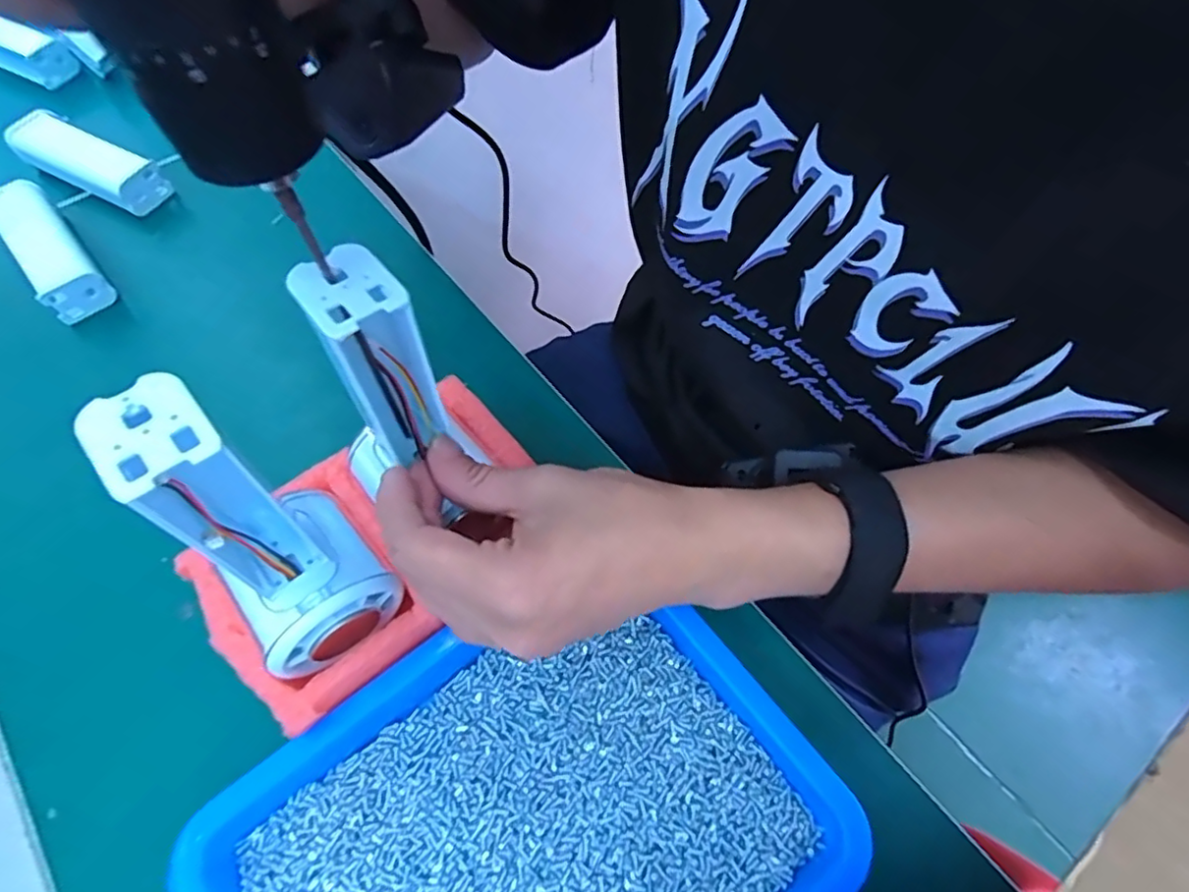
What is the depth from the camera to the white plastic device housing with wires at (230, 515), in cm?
20.9
